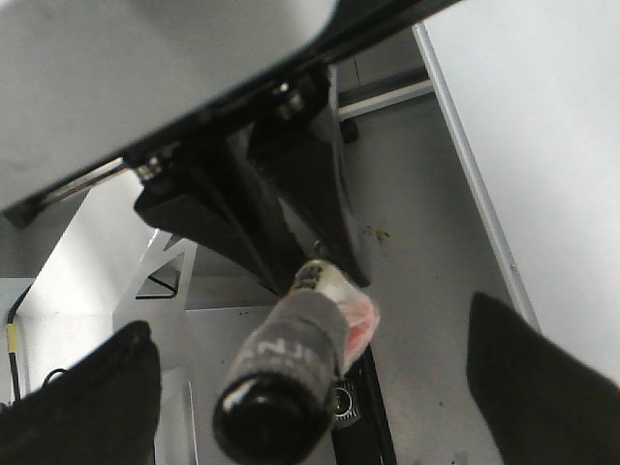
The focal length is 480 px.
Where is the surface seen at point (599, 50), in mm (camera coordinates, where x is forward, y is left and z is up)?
(341, -207, 121)

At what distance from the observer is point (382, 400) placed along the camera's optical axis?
1.057 metres

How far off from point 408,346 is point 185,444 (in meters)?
0.645

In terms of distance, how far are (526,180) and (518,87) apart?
80 mm

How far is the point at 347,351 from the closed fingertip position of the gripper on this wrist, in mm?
9

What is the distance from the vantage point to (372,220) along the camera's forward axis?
1189 mm

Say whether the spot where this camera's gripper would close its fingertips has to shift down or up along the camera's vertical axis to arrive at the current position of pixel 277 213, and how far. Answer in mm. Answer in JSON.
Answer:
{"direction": "up", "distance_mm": 34}

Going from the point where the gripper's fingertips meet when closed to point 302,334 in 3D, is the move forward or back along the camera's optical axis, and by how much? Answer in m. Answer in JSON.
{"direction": "back", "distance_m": 0.018}

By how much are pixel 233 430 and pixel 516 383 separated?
0.054 meters

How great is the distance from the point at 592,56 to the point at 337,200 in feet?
0.996

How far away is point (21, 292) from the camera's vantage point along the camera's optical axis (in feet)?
1.833

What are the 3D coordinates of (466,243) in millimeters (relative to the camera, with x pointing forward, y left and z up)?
(1107, -369, -52)

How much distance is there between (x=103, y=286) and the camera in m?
0.499

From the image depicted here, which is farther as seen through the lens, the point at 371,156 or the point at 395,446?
the point at 371,156

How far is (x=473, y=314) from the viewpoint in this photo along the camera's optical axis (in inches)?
4.53

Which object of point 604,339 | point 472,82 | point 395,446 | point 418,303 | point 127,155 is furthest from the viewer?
point 418,303

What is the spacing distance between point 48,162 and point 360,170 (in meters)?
1.193

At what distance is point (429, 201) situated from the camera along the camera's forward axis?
45.70 inches

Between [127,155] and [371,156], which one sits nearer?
[127,155]

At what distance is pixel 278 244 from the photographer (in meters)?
0.157

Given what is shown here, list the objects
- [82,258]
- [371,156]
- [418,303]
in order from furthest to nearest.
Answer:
[371,156]
[418,303]
[82,258]

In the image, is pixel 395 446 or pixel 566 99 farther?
pixel 395 446

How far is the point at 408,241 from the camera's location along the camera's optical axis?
115.0cm

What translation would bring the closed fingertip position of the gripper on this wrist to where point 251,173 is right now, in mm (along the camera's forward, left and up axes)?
(30, 20, 47)

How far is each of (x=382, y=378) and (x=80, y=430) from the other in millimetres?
1063

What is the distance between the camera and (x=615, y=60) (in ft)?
1.085

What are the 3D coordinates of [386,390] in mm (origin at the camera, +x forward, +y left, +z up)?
(1063, -176, -376)
